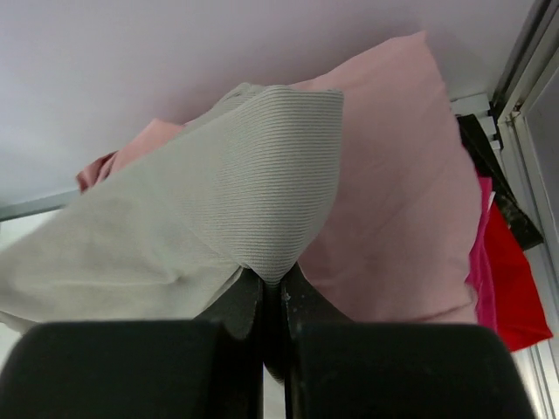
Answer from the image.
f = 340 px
Input: From where this photo was taken, how far away is the point at [410, 318]? Tell me briefly.
Output: About 19.2 centimeters from the camera.
Input: please estimate depth for the point at [370, 140]
Answer in a sentence.
Output: That's 22.5 centimeters.
Input: which is nearer, the point at [105, 152] or the point at [373, 351]
Answer in a sentence.
Output: I'd say the point at [373, 351].
Input: What's the range from the camera to the point at [169, 249]? Tell me briefly.
Output: 19.4 centimeters or so.
